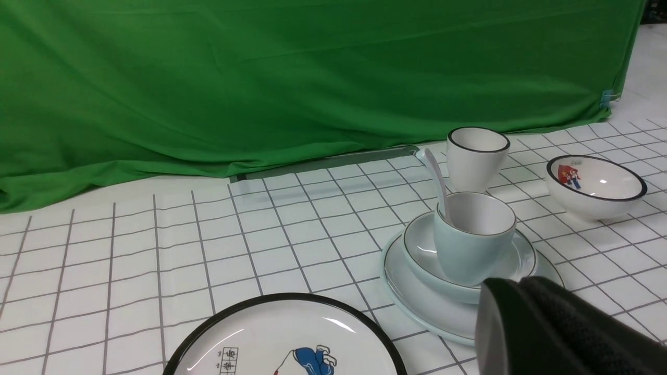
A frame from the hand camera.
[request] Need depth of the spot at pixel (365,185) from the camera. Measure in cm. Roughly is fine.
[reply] 66cm, roughly.
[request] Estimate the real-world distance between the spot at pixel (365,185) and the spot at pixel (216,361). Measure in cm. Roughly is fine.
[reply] About 33cm, straight-line.
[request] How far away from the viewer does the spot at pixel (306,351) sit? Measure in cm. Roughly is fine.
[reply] It's 41cm away.
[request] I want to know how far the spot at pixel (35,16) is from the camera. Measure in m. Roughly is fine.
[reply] Maybe 0.54m.
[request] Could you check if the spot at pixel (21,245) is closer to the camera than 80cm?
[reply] Yes.
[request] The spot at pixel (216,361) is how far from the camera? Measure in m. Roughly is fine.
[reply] 0.39m or so.
